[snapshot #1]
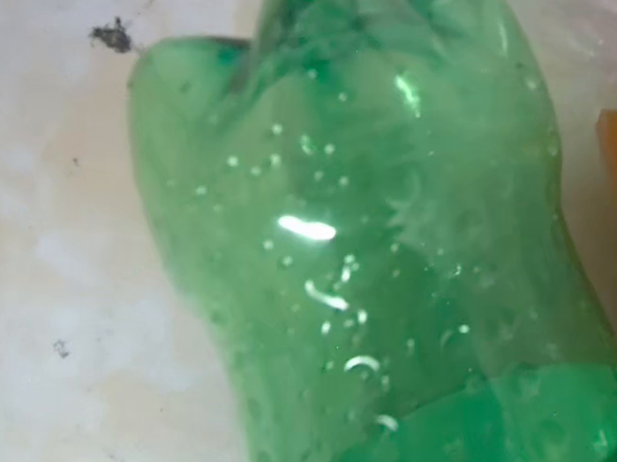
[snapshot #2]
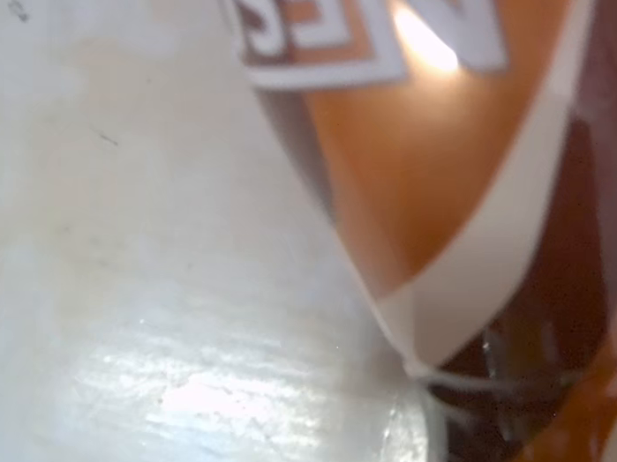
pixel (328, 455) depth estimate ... 119 millimeters
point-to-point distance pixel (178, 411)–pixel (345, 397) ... 31 millimeters
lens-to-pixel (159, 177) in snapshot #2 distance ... 115 millimeters
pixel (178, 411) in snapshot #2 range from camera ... 124 millimeters
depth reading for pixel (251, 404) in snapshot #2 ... 120 millimeters
